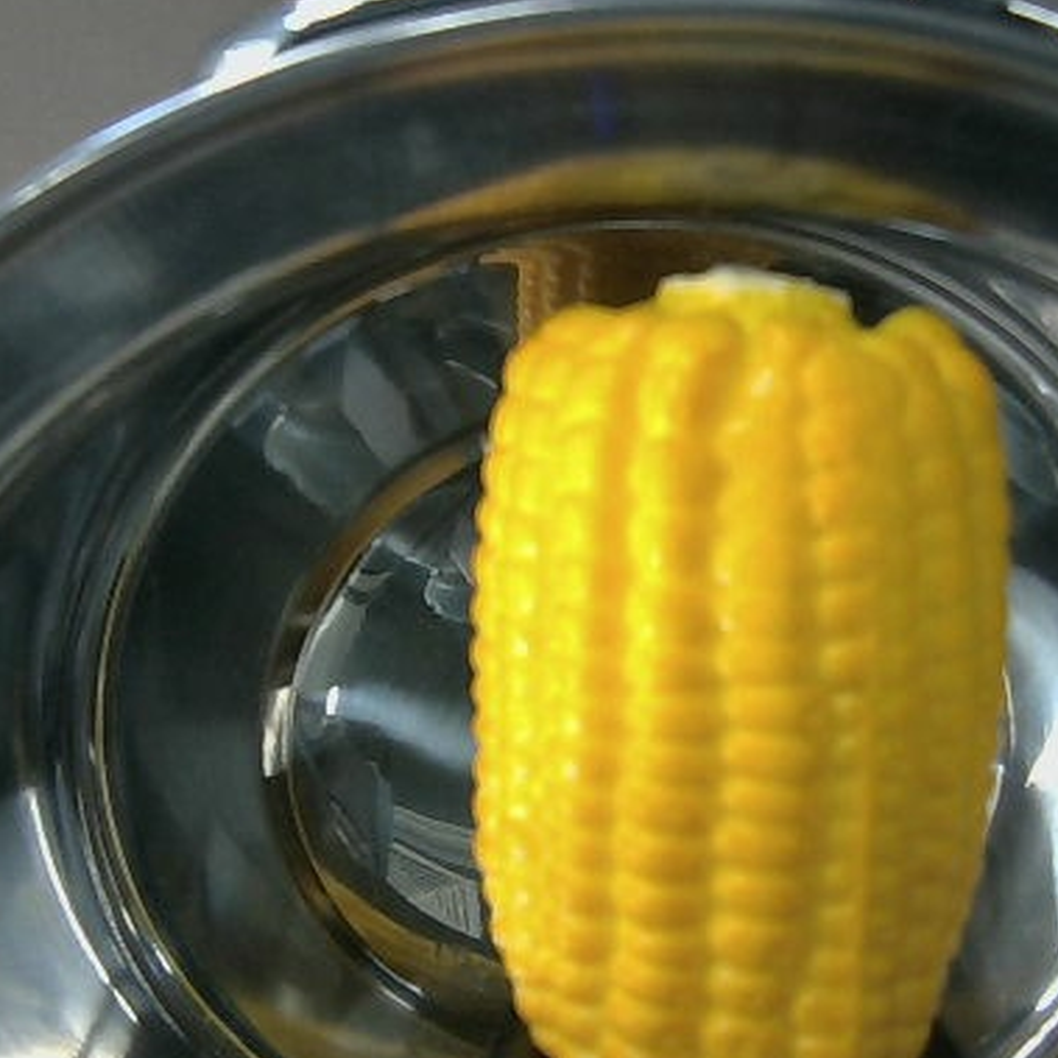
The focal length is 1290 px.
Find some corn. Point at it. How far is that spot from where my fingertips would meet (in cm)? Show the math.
Where the fingertips would meet: at (701, 1009), depth ≈ 16.0 cm
Corn: at (741, 609), depth ≈ 10.6 cm
Forward = object depth - fingertip depth = 10.6 - 16.0 = -5.4 cm
Right of the fingertips ≈ -0.1 cm
Down from the fingertips ≈ -5.3 cm
Straight-line distance = sqrt(forward^2 + right^2 + down^2) = sqrt((-5.4)^2 + (-0.1)^2 + (-5.3)^2) = 7.6 cm
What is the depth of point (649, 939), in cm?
11.6
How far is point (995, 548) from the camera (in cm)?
11.8
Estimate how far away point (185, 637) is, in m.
0.205
